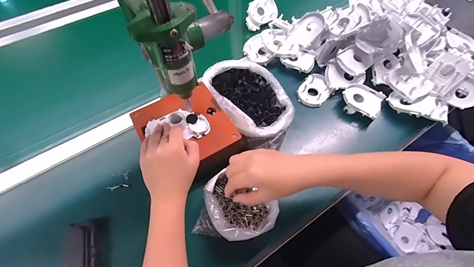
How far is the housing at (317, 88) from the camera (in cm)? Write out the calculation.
Endpoints: (298, 101), (324, 76)
True size: about 8.1 cm
Size in pixels = sqrt((324 - 298)^2 + (101 - 76)^2) = 36 px
Focal length: about 230 px
Distance = focal length * true size / size in pixels = 230 * 8.1 / 36 = 51.8 cm
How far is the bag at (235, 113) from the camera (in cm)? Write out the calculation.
Endpoints: (220, 61), (278, 149)
True size: about 22.4 cm
Size in pixels = sqrt((278 - 220)^2 + (149 - 61)^2) = 105 px
Distance = focal length * true size / size in pixels = 230 * 22.4 / 105 = 49.1 cm
